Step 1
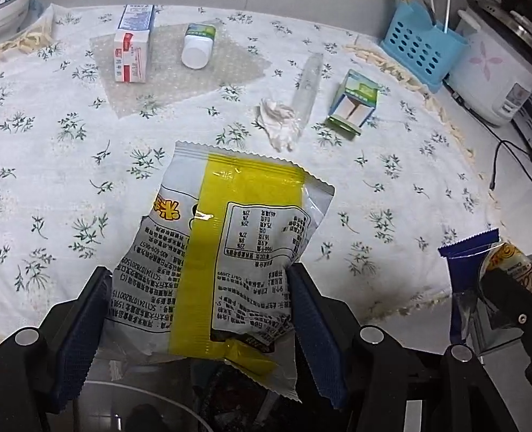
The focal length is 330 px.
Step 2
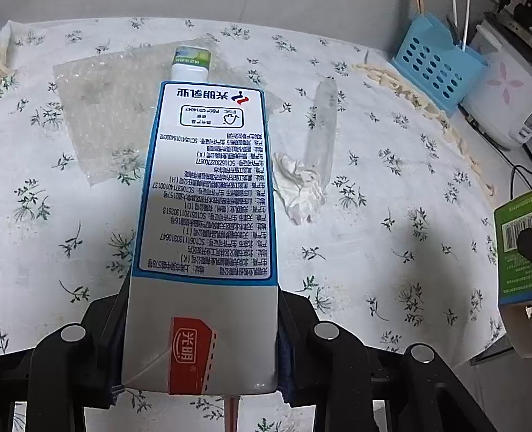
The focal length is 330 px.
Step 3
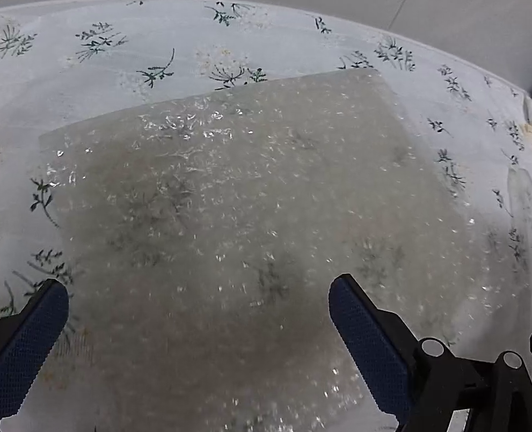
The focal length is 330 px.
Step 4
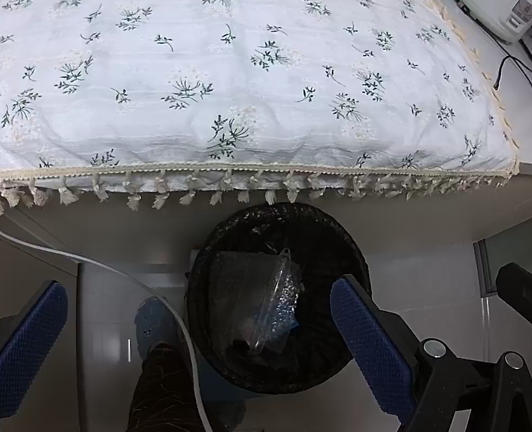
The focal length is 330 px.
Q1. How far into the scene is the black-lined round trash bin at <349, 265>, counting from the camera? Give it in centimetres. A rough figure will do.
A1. About 53 cm from the camera.

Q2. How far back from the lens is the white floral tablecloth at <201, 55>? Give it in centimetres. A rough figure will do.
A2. Around 29 cm.

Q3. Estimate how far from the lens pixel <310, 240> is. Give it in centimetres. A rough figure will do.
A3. 55 cm.

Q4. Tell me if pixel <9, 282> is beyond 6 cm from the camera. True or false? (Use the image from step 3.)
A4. True

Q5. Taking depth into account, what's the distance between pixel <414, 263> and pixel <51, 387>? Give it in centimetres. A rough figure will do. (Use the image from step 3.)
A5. 18 cm

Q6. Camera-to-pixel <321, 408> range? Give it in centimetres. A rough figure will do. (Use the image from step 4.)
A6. Pixel <321, 408> sits about 104 cm away.

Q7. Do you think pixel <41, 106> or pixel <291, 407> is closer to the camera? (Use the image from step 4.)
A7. Going with pixel <41, 106>.

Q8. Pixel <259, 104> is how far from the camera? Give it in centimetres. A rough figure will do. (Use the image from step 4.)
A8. 28 cm, roughly.

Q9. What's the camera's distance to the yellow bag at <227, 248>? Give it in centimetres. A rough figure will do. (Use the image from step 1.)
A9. The yellow bag at <227, 248> sits about 12 cm away.

